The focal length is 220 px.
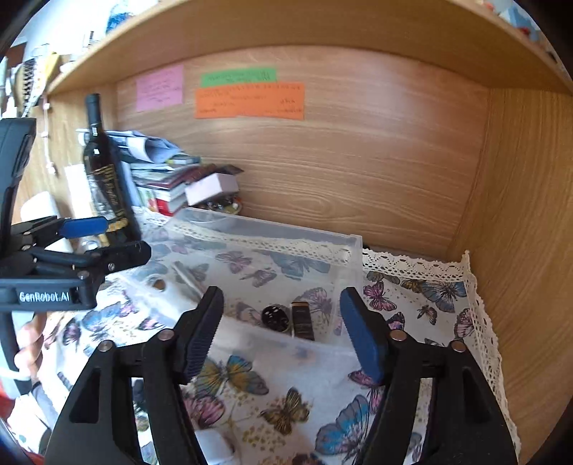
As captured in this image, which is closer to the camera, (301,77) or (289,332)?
(289,332)

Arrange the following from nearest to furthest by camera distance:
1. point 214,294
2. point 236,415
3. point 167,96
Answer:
point 214,294
point 236,415
point 167,96

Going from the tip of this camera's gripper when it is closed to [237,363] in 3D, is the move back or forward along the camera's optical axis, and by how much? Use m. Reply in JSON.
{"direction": "forward", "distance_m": 0.064}

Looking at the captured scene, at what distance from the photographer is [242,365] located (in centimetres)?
19.1

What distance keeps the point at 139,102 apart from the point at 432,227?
66.7 cm

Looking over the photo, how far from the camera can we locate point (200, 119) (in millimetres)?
358

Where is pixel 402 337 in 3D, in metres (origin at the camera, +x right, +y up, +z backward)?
(0.047, -0.039, -0.070)

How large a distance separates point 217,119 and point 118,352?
15.54 inches

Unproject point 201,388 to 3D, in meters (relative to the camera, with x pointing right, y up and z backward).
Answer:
(-0.076, -0.145, -0.166)

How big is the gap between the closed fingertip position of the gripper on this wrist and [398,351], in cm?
7.7

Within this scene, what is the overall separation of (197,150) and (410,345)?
44.9cm

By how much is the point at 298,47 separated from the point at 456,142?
0.294m

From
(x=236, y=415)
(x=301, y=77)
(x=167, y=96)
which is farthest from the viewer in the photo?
(x=167, y=96)

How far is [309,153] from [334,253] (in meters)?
0.168

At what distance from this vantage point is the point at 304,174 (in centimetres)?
36.8

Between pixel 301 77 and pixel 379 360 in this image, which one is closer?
pixel 379 360

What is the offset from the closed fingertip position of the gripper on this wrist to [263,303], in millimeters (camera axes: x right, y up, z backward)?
(-23, -45, -134)

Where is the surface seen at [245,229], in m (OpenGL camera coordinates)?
(-0.053, 0.011, -0.331)

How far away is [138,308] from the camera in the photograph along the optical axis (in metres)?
0.234

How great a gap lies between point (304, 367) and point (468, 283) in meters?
0.273

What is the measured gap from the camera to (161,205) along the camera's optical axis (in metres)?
0.348

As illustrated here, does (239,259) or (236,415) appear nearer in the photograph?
(236,415)

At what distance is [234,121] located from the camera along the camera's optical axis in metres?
0.347

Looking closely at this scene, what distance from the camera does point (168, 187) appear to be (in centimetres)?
32.5

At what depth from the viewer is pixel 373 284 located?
0.970 ft

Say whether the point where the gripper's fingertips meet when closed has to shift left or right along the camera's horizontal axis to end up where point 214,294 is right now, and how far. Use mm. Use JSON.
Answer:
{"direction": "left", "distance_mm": 33}

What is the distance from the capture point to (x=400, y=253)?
38.6 cm
